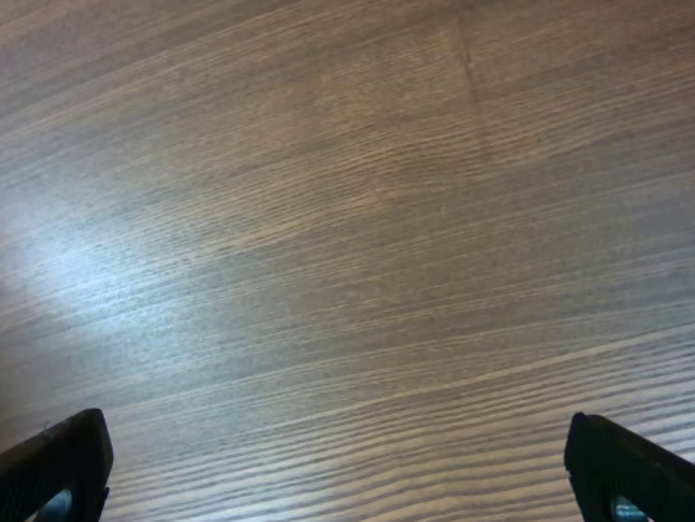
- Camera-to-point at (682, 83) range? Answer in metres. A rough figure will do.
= 0.28
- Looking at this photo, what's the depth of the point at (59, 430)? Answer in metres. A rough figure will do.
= 0.08
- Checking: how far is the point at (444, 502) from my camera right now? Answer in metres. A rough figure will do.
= 0.31
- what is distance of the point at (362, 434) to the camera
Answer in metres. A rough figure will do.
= 0.31
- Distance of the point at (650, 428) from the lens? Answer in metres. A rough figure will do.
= 0.29
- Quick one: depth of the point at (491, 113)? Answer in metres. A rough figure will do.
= 0.30
